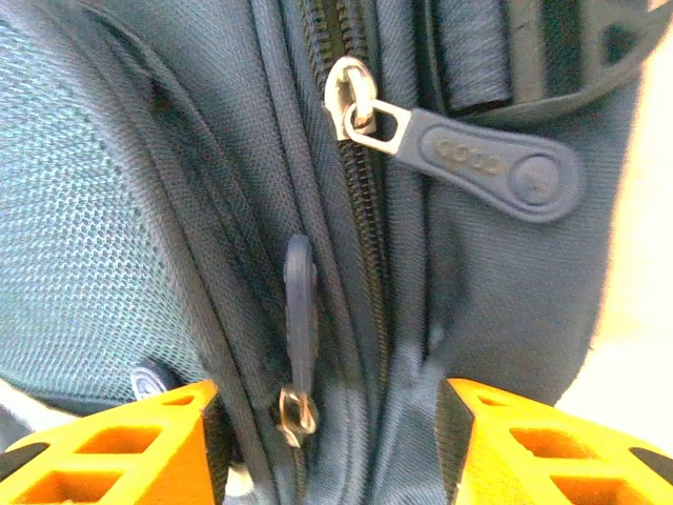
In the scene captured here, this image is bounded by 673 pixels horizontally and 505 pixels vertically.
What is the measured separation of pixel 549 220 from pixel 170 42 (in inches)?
3.21

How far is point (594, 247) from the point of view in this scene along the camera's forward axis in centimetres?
8.0

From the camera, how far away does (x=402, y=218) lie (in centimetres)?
8.9

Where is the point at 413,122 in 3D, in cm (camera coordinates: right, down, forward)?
(1.5, -2.4, 7.8)

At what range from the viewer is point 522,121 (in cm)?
7.9

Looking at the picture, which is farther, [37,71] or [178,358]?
[178,358]

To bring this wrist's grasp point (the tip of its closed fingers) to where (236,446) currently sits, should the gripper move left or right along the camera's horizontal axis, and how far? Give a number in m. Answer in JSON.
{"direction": "left", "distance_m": 0.022}

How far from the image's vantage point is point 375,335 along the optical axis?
9.7 cm

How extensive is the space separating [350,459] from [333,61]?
9.2 centimetres

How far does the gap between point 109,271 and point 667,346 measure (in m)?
0.12

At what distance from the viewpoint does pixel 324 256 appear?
0.289 feet

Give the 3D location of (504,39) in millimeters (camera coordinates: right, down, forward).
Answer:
(31, -39, 76)

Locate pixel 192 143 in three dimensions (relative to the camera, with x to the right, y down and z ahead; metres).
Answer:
(-0.028, -0.021, 0.083)

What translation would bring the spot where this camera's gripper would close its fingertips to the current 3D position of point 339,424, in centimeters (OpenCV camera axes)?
(0.1, 0.9, 0.8)

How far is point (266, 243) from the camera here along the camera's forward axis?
0.09 meters

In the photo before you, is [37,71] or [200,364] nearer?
[37,71]

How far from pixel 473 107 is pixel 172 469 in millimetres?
82

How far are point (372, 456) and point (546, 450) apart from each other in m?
0.05

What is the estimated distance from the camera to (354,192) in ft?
0.28

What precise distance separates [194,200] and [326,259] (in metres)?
0.03

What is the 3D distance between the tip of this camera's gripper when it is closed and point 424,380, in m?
0.02

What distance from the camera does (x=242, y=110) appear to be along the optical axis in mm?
82

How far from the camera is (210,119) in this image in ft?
0.28
